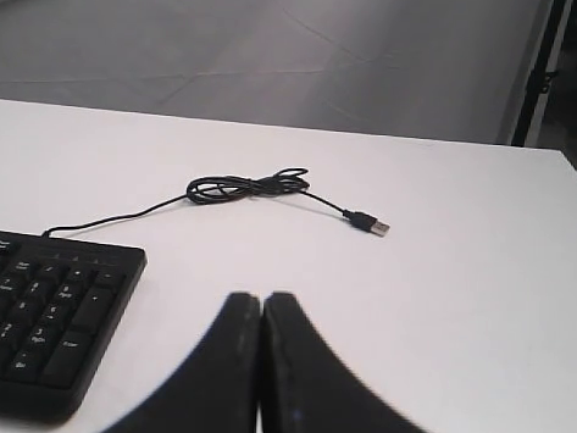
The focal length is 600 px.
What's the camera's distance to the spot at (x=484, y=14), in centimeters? I'd say 100.4 centimeters.
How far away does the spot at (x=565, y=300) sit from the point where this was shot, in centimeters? It's 45.6 centimeters away.
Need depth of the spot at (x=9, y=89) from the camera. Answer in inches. Maybe 41.8 inches.
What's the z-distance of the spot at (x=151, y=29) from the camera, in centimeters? About 101.5 centimeters from the camera.
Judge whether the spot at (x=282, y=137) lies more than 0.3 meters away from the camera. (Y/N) Y.
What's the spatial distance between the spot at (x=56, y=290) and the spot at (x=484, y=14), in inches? It comes to 34.2 inches.
